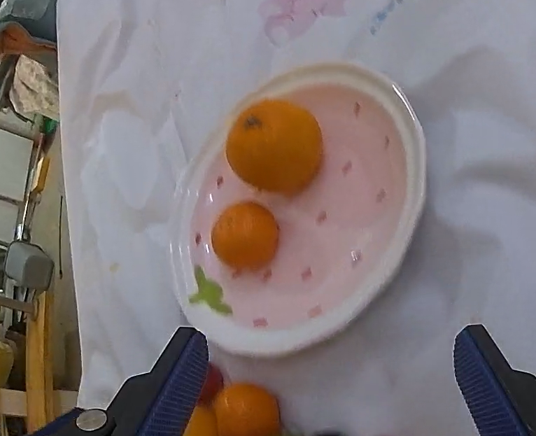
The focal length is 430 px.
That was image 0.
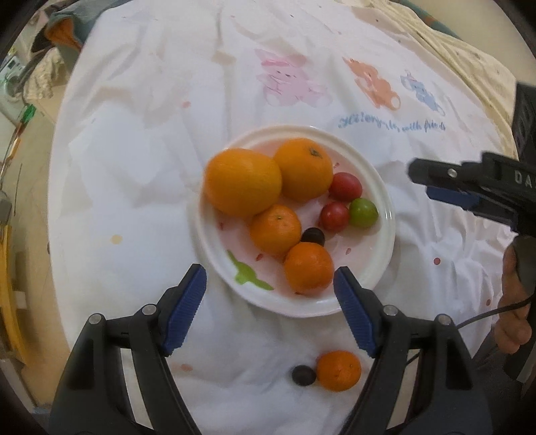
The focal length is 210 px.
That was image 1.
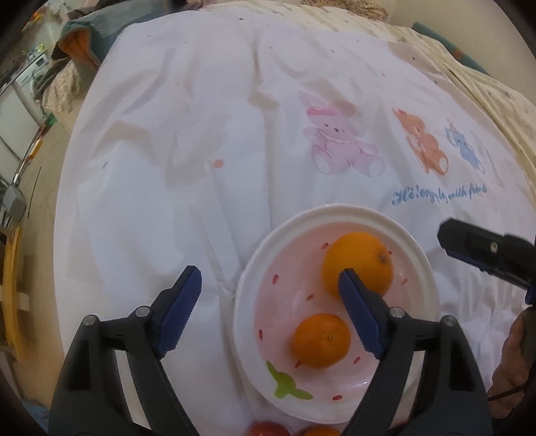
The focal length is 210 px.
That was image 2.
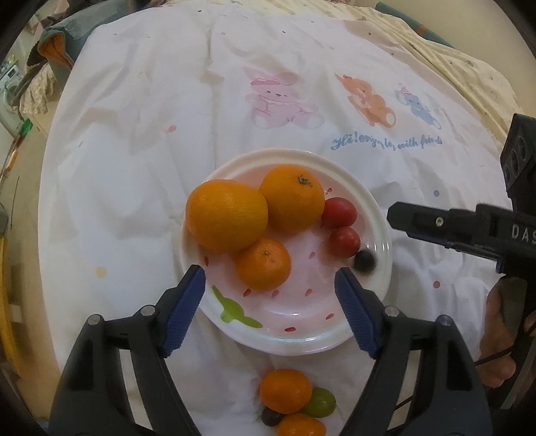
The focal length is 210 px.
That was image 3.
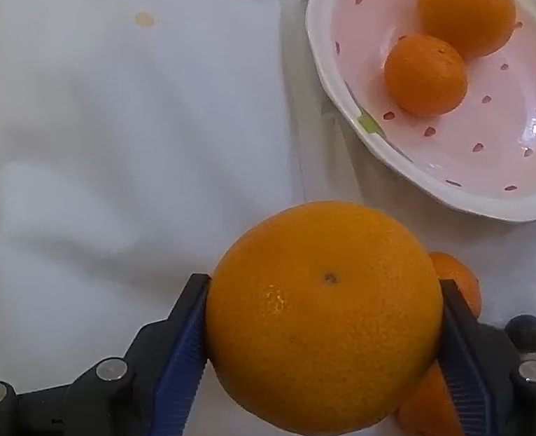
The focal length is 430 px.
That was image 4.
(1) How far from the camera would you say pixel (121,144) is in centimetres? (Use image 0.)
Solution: 43.7 cm
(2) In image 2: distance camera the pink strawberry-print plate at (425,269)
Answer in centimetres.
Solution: 16.2 cm
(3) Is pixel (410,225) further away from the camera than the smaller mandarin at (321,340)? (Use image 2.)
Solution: yes
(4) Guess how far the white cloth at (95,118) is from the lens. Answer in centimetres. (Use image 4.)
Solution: 17.5 cm
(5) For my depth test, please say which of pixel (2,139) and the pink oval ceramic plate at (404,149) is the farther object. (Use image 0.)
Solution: pixel (2,139)
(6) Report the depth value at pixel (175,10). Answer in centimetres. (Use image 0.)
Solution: 45.9 cm
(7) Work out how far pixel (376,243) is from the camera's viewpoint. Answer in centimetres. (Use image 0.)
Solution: 23.1 cm
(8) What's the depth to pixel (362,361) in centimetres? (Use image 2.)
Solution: 14.1 cm
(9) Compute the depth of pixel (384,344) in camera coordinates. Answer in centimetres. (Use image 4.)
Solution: 8.9 cm
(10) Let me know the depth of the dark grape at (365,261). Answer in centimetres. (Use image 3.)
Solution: 17.7 cm
